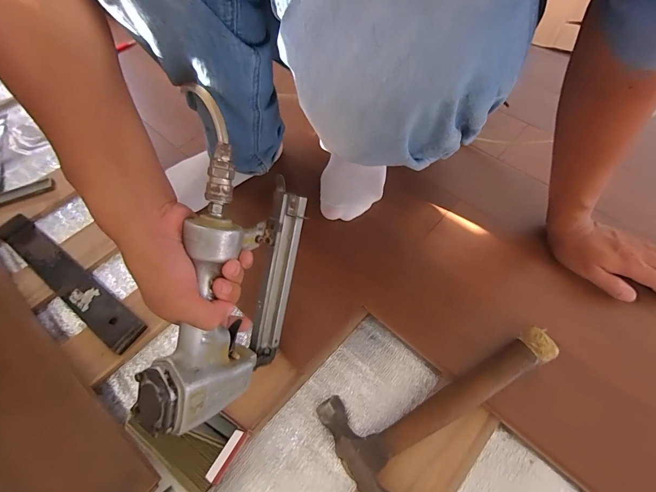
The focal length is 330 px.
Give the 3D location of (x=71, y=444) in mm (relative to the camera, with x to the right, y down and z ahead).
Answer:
(-310, 240, 380)

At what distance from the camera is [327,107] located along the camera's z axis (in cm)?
18.3

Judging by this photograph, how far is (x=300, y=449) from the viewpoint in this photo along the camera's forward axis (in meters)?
0.378

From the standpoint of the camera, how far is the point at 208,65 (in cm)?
27.8

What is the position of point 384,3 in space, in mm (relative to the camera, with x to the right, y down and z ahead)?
(24, -104, 145)

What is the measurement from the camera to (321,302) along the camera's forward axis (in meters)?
0.538

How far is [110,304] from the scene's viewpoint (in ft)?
1.502

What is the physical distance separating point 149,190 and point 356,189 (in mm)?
319

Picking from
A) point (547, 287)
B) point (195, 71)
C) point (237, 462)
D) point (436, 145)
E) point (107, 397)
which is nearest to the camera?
point (436, 145)

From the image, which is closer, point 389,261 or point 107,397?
point 107,397

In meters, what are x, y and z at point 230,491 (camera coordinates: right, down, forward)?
(-0.109, 0.275, 0.353)

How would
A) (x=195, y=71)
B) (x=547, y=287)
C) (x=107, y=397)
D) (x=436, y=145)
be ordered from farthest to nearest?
1. (x=547, y=287)
2. (x=107, y=397)
3. (x=195, y=71)
4. (x=436, y=145)

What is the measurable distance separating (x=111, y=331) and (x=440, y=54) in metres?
0.484

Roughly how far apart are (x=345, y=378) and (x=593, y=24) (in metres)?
0.455

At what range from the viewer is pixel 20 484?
0.344 meters

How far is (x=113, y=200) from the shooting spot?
24.9cm

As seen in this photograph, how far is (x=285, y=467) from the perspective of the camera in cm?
36.7

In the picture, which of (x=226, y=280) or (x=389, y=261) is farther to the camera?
(x=389, y=261)

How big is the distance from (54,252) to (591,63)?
2.424 ft

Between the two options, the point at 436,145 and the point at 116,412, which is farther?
the point at 116,412

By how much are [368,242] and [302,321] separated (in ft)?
0.559

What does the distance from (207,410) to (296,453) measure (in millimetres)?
139

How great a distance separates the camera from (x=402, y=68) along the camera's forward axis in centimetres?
15.7
